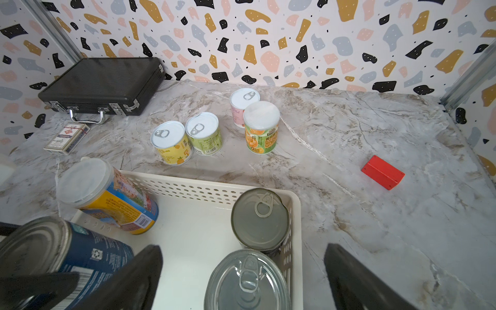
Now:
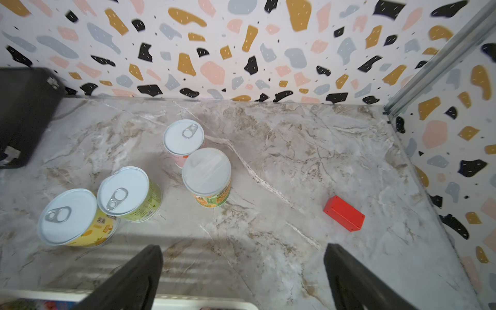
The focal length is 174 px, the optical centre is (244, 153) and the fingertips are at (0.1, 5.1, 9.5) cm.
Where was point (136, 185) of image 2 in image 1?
[209, 123]
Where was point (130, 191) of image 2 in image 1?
[205, 126]
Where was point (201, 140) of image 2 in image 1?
[257, 101]
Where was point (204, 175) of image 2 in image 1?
[258, 116]
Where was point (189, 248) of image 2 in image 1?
[240, 177]
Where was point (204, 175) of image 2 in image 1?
[258, 116]
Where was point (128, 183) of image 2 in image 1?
[205, 122]
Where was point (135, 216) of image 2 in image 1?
[206, 145]
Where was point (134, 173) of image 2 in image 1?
[209, 117]
